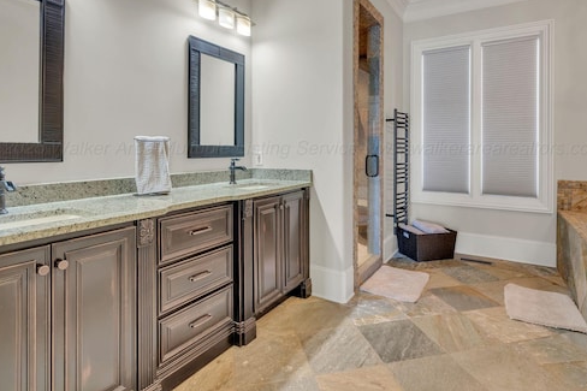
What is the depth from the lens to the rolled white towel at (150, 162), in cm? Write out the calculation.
Opposite edges: (152, 136), (153, 195)
Actual size across the view ≈ 35.4 cm
Size in the image = √((153 − 152)² + (195 − 136)²) = 59 px
Focal length ≈ 340 px
Depth = focal length × actual size / size in the image = 340 × 35.4 / 59 = 204.0 cm
